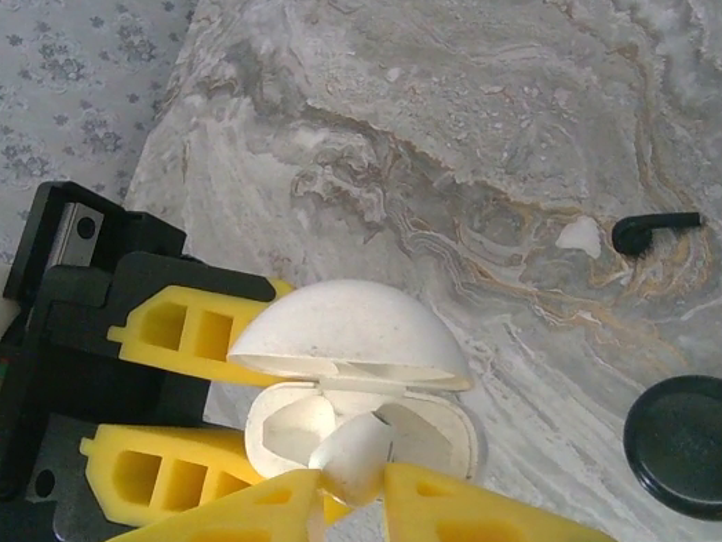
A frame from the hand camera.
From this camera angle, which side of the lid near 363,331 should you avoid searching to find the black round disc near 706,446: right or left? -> left
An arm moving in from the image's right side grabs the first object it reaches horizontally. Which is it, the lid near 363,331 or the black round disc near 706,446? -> the black round disc
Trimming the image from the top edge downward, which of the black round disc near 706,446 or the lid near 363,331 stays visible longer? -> the black round disc
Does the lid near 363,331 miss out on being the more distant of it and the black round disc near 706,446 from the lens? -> yes
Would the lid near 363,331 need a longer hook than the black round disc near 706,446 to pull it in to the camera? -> no
